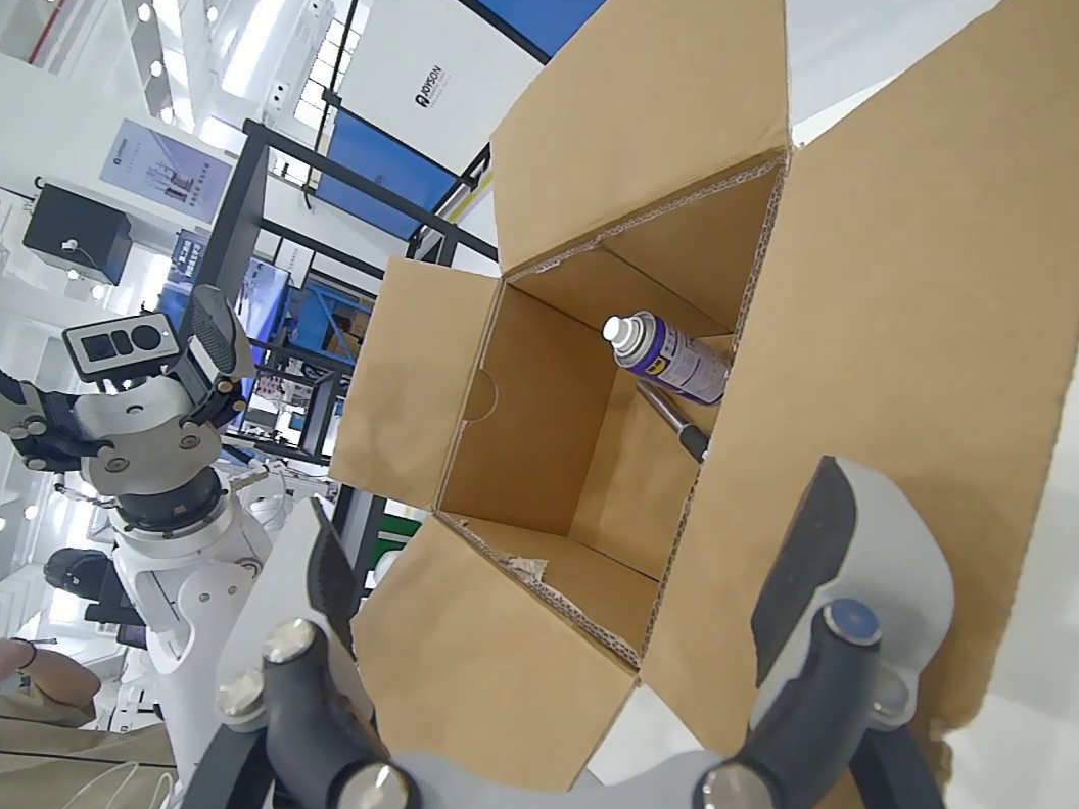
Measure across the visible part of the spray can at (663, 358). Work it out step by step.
Physical span: about 4.2 cm
Opposite edges: (652, 381), (678, 329)
Span in the image = sqrt((678 - 652)^2 + (381 - 329)^2) = 58 px
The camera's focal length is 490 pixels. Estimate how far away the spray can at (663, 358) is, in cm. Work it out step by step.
Distance from the camera = focal length * physical span / span in the image = 490 * 4.2 / 58 = 35.5 cm
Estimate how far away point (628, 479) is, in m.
0.483
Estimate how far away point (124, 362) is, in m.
0.313
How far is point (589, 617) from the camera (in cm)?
25.3
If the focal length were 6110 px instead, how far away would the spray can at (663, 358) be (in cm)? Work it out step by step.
Distance from the camera = focal length * physical span / span in the image = 6110 * 4.2 / 58 = 442.4 cm
